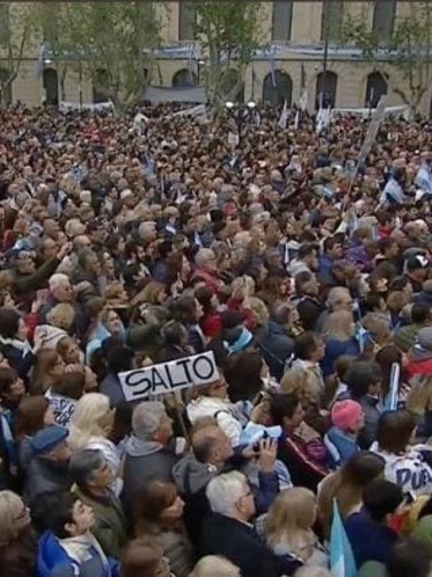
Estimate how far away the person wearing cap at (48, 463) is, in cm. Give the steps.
Opposite edges: (48, 425), (47, 492)
Physical size ≈ 30.7 cm
Apparent size = √((48 − 47)² + (492 − 425)²) = 67 px
Focal length ≈ 830 px
Distance from the camera = focal length × physical size ÷ apparent size = 830 × 30.7 ÷ 67 = 380.3 cm
